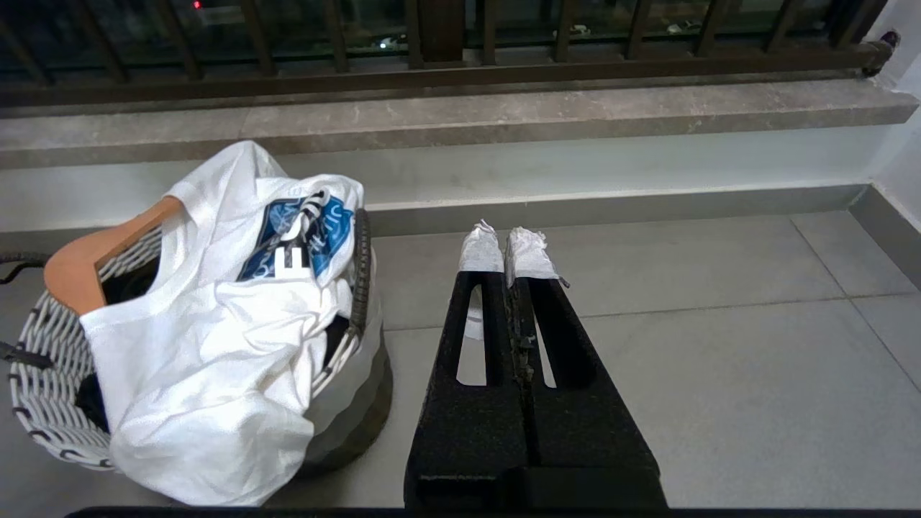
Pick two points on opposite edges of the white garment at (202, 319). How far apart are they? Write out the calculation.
Physical span ≈ 22.6 cm
Opposite edges: (115, 304), (325, 341)
Apparent span = √((325 − 115)² + (341 − 304)²) = 213 px
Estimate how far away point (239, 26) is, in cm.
79.0
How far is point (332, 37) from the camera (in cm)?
77.9
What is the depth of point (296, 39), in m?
0.818
